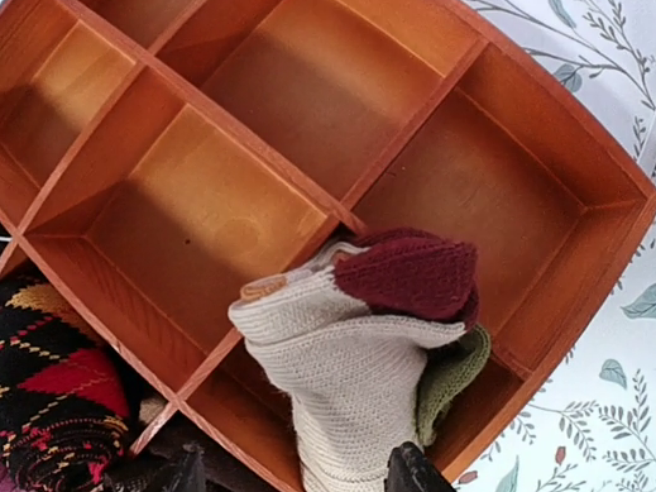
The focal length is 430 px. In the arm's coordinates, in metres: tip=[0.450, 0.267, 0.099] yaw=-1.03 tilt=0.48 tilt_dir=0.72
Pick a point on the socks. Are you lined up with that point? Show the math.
Socks: pixel (345, 361)
Where the gripper would land: (305, 419)
Offset right in the picture ≈ 0.012 m
Offset up in the picture ≈ 0.020 m
Picture right, in the arm's axes = (cos(yaw), sin(yaw)) = (cos(-1.03), sin(-1.03)) = (0.515, -0.857)
Picture up, in the arm's axes = (-sin(yaw), cos(yaw)) = (0.857, 0.515)
Move = offset right · picture right + offset up · picture up = 0.012 · (0.515, -0.857) + 0.020 · (0.857, 0.515) = (0.023, 0.000) m
Goal = tip + move = (0.450, 0.267) + (0.023, 0.000) = (0.473, 0.267) m
Length of the move = √(0.023² + 0.000²) = 0.023 m
Lined up (within 0.02 m)? 0.023 ≥ 0.02, so no
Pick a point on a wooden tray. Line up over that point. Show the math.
Wooden tray: pixel (630, 214)
Where the gripper would land: (305, 419)
Offset right in the picture ≈ 0.123 m
Offset up in the picture ≈ 0.061 m
Picture right, in the arm's axes = (cos(yaw), sin(yaw)) = (cos(-1.03), sin(-1.03)) = (0.515, -0.857)
Picture up, in the arm's axes = (-sin(yaw), cos(yaw)) = (0.857, 0.515)
Move = offset right · picture right + offset up · picture up = 0.123 · (0.515, -0.857) + 0.061 · (0.857, 0.515) = (0.116, -0.074) m
Goal = tip + move = (0.450, 0.267) + (0.116, -0.074) = (0.566, 0.193) m
Length of the move = √(0.116² + (-0.074)²) = 0.138 m
Lined up to begin with (within 0.02 m)? 0.138 ≥ 0.02, so no
